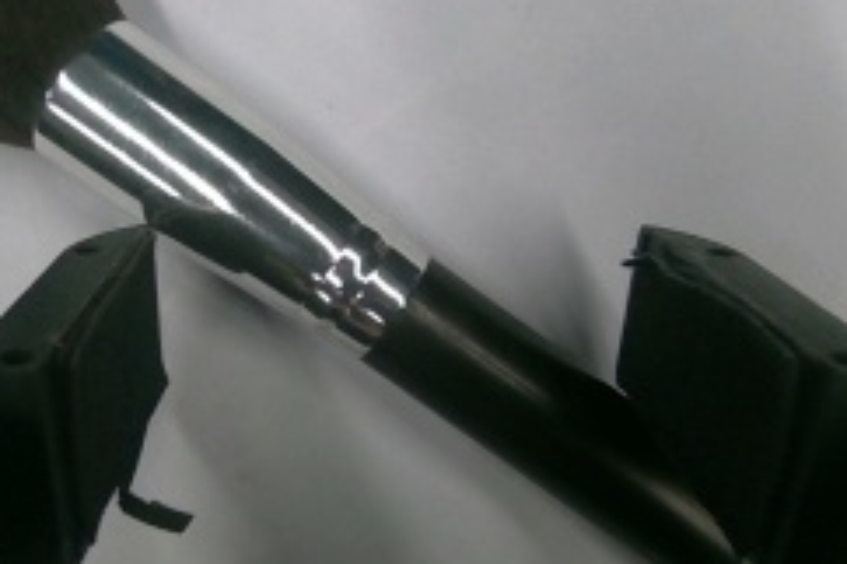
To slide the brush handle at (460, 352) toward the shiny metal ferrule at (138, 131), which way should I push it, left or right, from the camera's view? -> Left
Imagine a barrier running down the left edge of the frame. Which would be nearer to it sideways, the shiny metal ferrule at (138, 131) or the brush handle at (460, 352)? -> The shiny metal ferrule
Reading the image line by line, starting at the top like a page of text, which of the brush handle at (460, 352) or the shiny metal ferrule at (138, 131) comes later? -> The brush handle
